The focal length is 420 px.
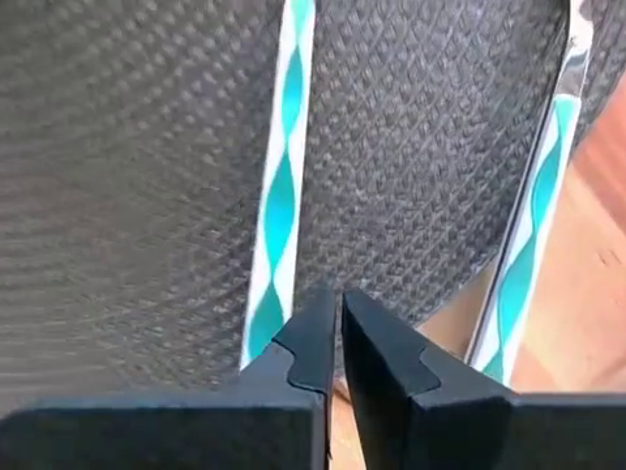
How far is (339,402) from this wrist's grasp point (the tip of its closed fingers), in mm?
47

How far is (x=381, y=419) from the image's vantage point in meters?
0.072

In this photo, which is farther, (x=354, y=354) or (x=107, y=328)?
(x=107, y=328)

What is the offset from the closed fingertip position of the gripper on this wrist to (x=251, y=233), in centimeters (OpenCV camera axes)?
(-2.5, -1.9, 1.1)

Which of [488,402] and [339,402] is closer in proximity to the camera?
[488,402]

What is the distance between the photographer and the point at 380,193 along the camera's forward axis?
0.394 ft

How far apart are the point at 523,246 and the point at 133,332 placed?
0.390 feet

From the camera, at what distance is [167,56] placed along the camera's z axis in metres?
0.109

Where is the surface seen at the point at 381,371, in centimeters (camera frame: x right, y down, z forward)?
(1.1, 2.3, 7.1)

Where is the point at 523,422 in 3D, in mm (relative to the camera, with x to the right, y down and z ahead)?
(18, 16, 36)

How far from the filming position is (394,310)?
0.128 metres

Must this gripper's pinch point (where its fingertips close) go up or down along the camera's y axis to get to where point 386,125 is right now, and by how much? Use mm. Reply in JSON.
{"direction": "up", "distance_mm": 49}

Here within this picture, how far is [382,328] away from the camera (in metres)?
0.080

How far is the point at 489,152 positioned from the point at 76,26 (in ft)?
0.376

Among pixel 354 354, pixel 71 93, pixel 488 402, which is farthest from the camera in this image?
pixel 71 93

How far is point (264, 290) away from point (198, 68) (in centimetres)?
6.3

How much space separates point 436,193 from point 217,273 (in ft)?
0.220

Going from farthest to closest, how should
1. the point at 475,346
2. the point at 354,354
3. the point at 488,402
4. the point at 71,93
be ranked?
the point at 475,346
the point at 71,93
the point at 354,354
the point at 488,402

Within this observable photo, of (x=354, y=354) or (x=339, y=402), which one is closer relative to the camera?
(x=354, y=354)

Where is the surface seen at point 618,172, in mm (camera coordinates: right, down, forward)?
(89, -18, 125)

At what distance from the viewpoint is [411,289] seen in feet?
0.417

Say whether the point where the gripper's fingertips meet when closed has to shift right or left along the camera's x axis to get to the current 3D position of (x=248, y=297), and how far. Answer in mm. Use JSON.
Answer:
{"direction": "left", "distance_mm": 27}

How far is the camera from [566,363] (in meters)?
0.140

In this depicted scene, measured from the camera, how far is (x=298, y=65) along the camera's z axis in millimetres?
109

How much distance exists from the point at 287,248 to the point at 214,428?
0.286ft

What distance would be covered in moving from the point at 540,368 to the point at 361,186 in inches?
3.42

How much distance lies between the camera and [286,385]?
5.9cm
